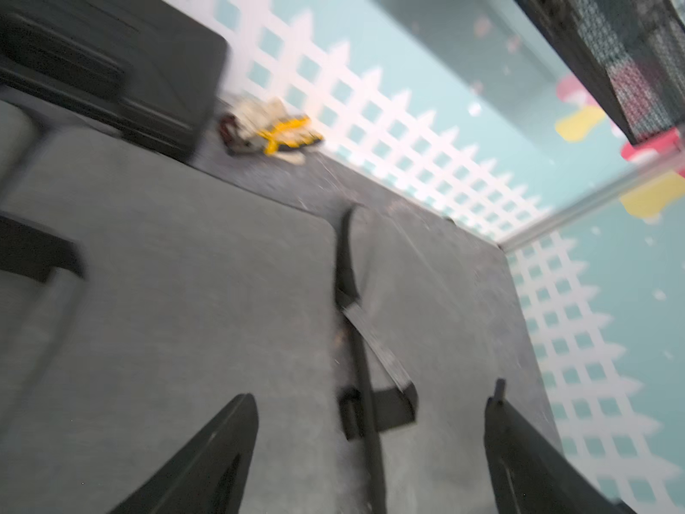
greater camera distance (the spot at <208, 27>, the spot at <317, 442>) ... the spot at <208, 27>
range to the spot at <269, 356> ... 11.5 inches
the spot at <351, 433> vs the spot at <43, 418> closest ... the spot at <43, 418>
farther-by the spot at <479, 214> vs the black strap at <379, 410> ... 15.3 inches
